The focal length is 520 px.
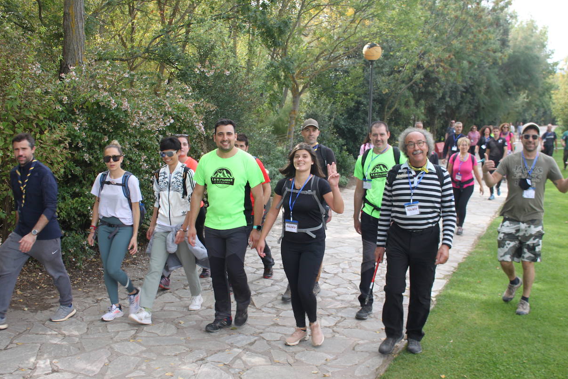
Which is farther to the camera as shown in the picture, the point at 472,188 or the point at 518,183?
the point at 472,188

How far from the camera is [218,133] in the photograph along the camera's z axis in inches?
202

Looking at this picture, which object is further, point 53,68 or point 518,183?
point 53,68

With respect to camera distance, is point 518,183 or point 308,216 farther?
point 518,183

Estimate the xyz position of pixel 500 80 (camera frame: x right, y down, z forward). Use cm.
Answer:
(1353, -678, 3218)

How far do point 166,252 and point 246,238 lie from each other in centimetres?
104

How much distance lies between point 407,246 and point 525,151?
7.24 ft

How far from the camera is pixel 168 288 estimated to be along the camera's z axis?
6.83m

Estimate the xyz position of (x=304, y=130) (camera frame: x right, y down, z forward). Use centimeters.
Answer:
(26, -77, 680)

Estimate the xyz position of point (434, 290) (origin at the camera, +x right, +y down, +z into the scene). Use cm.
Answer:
(199, 133, 677)

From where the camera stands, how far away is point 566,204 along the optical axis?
47.1ft

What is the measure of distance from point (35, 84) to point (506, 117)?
41.1 m

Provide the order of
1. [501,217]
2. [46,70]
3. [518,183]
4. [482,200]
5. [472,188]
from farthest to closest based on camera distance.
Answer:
1. [482,200]
2. [501,217]
3. [472,188]
4. [46,70]
5. [518,183]

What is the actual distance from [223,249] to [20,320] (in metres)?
2.36

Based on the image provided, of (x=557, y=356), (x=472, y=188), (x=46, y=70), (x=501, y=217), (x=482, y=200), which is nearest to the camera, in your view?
(x=557, y=356)

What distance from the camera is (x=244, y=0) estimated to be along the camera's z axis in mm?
12847

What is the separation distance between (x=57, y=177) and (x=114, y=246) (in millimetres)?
1727

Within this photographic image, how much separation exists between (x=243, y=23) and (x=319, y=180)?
374 inches

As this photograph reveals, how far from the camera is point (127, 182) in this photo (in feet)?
18.3

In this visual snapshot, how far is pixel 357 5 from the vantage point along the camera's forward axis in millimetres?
16478

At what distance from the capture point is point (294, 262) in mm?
4906

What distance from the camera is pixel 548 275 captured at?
7.41 m

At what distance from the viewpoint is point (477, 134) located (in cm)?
1864
